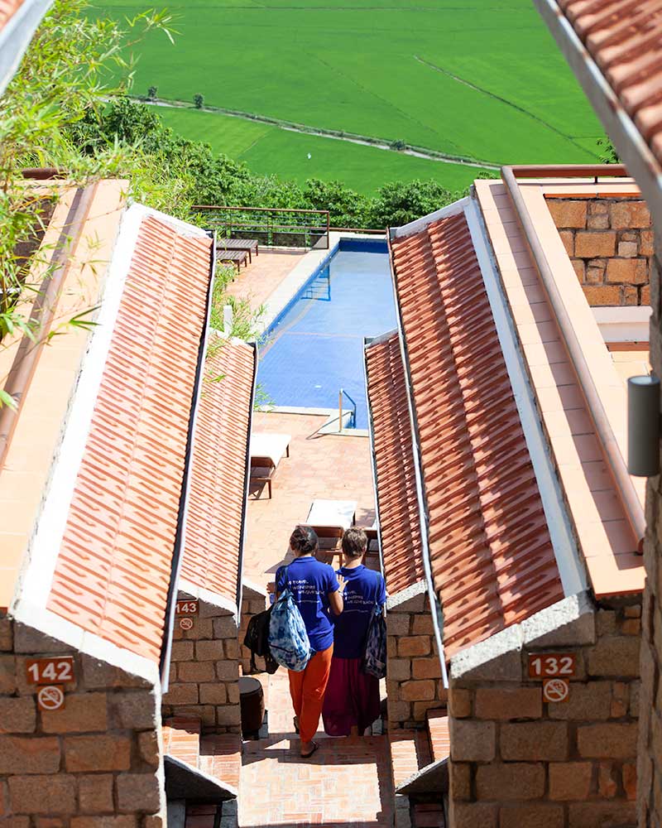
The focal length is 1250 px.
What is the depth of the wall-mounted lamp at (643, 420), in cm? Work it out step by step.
Edge pixels: (643, 375), (643, 478)
True size ≈ 36.6 cm
Size in the image = 478 − 375 = 103 px
Distance = focal length × true size ÷ size in the image = 1250 × 36.6 ÷ 103 = 444.2 cm
